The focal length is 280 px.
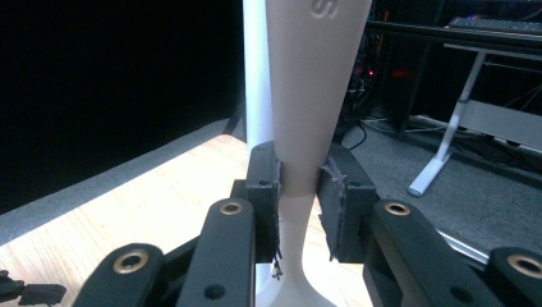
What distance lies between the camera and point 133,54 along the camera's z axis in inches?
48.86

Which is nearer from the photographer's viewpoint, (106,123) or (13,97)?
(13,97)

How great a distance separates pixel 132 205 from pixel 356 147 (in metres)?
1.451

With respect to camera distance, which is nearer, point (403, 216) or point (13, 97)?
point (403, 216)

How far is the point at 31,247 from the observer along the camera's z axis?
0.430m

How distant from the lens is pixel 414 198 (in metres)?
1.331

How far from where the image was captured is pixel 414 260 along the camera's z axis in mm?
54

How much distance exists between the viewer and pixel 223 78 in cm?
166.5

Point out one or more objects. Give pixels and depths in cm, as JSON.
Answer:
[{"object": "handle", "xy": [301, 128], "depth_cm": 7.8}]

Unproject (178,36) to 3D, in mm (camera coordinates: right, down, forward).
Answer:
(-453, -573, 1359)

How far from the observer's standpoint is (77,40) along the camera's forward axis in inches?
42.14

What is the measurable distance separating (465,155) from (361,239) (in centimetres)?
190.7

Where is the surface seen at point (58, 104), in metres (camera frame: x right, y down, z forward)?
(-0.856, -0.197, 1.110)

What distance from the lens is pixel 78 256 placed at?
0.414 meters

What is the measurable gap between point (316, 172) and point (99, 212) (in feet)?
1.703

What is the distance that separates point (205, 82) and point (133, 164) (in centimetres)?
60.2

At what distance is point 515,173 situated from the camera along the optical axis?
1478 mm

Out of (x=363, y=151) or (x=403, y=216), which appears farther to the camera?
(x=363, y=151)
